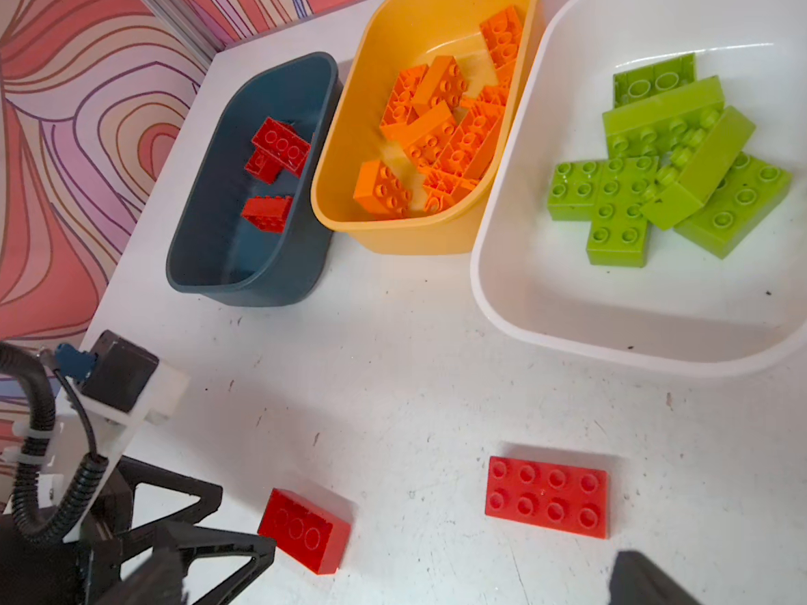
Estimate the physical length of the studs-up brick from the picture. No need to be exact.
The longest side of the studs-up brick is approximately 6 cm.
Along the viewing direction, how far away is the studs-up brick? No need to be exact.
The distance from the camera to the studs-up brick is 25 cm.
